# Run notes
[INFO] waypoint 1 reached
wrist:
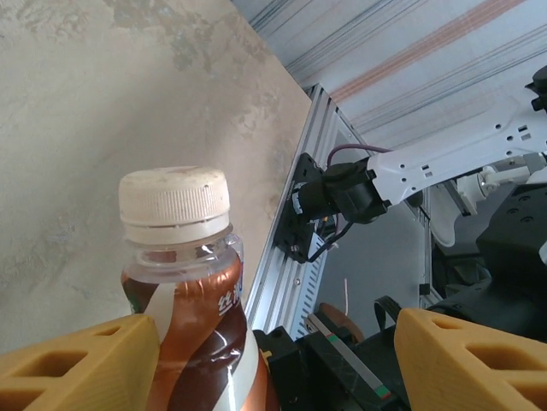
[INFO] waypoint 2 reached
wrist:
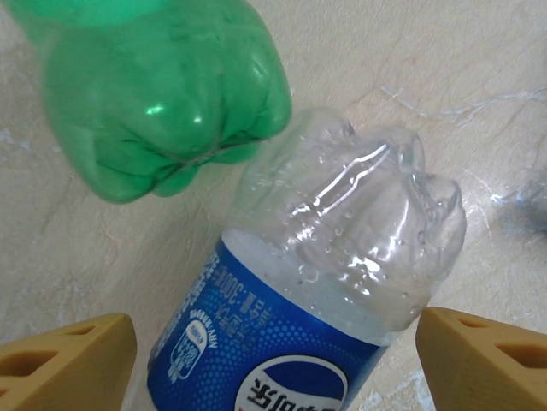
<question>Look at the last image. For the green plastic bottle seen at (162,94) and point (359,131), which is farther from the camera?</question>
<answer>point (359,131)</answer>
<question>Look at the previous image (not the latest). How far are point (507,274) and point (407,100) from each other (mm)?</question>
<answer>610 mm</answer>
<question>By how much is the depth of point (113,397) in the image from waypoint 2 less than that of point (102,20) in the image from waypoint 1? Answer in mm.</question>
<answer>303 mm</answer>
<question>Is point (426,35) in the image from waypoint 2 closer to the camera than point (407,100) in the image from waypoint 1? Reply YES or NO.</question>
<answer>YES</answer>
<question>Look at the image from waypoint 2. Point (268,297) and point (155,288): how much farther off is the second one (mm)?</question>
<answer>59 mm</answer>
